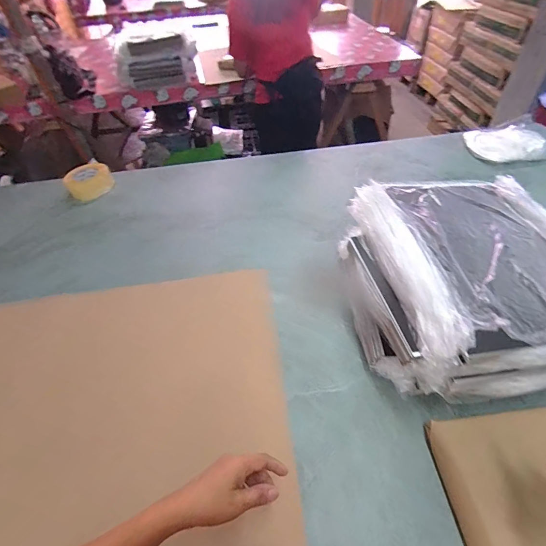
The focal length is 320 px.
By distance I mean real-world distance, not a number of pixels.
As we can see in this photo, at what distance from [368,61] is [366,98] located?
0.228 metres

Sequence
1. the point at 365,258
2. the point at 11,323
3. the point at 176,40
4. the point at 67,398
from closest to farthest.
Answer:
the point at 365,258
the point at 11,323
the point at 67,398
the point at 176,40

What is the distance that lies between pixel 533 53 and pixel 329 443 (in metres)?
2.637

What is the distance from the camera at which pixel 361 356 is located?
60.7 cm

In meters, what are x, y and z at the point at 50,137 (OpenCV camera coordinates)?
(-1.373, -0.837, 2.065)

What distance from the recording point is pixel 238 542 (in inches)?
17.61

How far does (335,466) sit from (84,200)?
44.05 inches

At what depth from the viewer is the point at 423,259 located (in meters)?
0.476

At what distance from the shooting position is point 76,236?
3.165 ft

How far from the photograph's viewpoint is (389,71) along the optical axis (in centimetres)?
187.3

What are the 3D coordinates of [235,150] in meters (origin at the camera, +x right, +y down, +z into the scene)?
(-0.273, -0.927, 2.470)

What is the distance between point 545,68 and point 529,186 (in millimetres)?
1615

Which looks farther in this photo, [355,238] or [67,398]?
[67,398]

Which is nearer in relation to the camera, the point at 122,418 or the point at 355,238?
the point at 355,238

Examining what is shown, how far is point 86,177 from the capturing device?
3.758 ft

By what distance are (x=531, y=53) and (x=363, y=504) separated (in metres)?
2.697

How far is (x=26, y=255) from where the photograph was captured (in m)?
1.024

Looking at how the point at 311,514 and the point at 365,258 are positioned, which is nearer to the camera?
the point at 311,514

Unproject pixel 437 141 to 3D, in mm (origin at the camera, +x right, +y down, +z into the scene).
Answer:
(588, -467, 1137)

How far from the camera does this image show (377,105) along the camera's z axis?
213.6 cm

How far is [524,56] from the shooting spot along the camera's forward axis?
2.010 metres

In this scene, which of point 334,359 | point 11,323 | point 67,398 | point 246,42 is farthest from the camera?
point 246,42

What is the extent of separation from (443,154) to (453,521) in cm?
106.0
